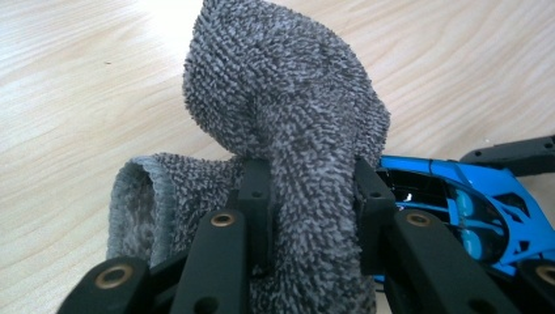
I'd like the distance from the camera to the fuzzy grey sock near 288,98. In inches, please. A rough figure will do. 3
Depth to point 321,226, please. In inches, please. A rough figure will do. 3
Which is the more faraway one, point 156,17 or point 54,164? point 156,17
Is the gap between the camera and point 110,59 smaller than 3.6 inches? Yes or no? No.
